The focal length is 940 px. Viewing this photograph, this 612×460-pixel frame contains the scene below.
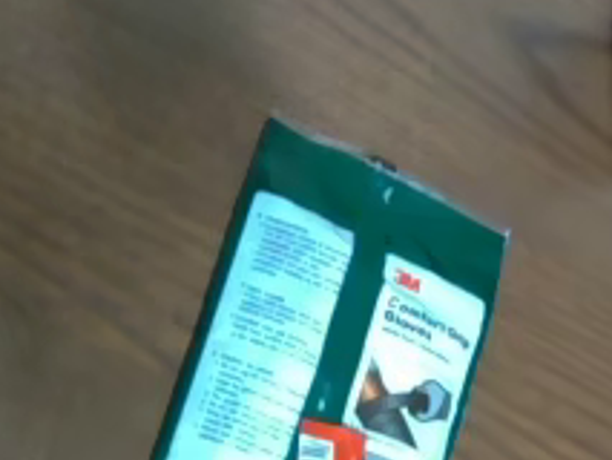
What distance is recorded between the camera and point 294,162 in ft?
1.46

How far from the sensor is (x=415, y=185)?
1.543ft

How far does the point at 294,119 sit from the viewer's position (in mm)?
456

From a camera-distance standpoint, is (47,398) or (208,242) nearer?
(47,398)

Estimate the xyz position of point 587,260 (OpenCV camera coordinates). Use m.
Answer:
(0.150, 0.017, 0.508)

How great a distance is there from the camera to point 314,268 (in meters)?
0.43

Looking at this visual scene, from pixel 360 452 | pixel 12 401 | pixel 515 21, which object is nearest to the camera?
pixel 12 401

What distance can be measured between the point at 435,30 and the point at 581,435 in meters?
0.22

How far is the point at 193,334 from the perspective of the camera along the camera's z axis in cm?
40.5

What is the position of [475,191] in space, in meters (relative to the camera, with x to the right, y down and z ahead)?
(0.086, -0.019, 0.490)

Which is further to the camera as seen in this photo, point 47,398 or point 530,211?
point 530,211

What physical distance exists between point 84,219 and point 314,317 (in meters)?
0.11

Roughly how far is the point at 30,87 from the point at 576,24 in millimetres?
313

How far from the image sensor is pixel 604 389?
49.1 cm

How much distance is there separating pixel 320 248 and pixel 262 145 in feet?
0.18

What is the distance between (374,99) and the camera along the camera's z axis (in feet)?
1.57

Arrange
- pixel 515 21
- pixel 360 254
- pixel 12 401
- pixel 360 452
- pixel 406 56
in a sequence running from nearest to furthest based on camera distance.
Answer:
1. pixel 12 401
2. pixel 360 452
3. pixel 360 254
4. pixel 406 56
5. pixel 515 21

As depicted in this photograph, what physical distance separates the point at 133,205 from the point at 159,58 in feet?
0.24

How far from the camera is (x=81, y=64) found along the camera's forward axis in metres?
0.42

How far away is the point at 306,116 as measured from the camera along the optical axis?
459mm

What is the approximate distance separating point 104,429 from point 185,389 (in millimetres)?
38

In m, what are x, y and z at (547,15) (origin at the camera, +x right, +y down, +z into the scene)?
(0.134, -0.119, 0.543)
